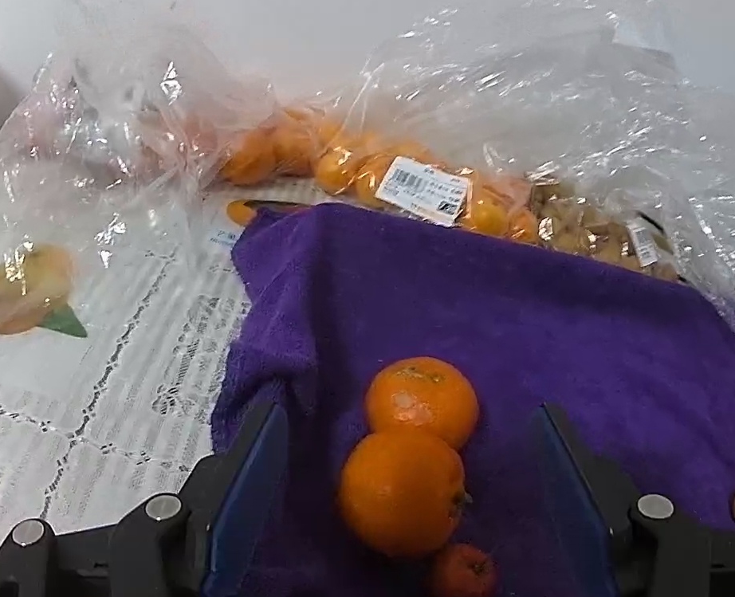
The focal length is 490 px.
Measure the straight-line distance from the small red fruit at (461, 575) to the purple towel at (497, 306). Measure in cm. Answer in JSON.
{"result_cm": 16.8}
Can you tell how far the surface at (723, 351) is from the camera, in cm? Answer in JSON.
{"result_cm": 27.1}
Please give distance of the surface at (723, 351) from the surface at (375, 451). Measure in cm. Answer in JSON.
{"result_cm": 27.6}
What is the depth value of the purple towel at (497, 306), in cm? Answer in JSON.
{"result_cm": 26.9}
Report the depth value at the small red fruit at (461, 575). Measure in cm. Answer in JSON.
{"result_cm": 12.8}
